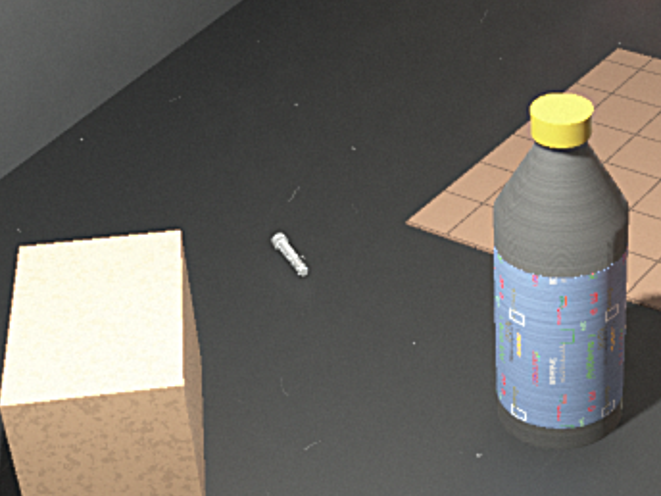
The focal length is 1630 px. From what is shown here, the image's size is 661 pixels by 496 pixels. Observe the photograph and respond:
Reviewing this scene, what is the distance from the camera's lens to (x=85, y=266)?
0.877m

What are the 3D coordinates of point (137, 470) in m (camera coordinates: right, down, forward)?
(-0.095, 0.110, 0.814)

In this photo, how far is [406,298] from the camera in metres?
0.986

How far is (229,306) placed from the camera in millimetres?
993

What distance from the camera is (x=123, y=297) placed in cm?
85.1

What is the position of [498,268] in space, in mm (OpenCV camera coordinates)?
(85, 10, 824)

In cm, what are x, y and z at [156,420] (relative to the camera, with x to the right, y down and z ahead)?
(-8.4, 8.3, 79.8)

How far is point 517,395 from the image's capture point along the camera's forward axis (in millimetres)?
853

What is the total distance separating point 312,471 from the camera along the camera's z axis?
2.832 feet

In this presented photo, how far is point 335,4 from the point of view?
1.329 m

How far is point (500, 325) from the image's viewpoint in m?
0.844

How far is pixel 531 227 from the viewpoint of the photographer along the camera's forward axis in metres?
0.792
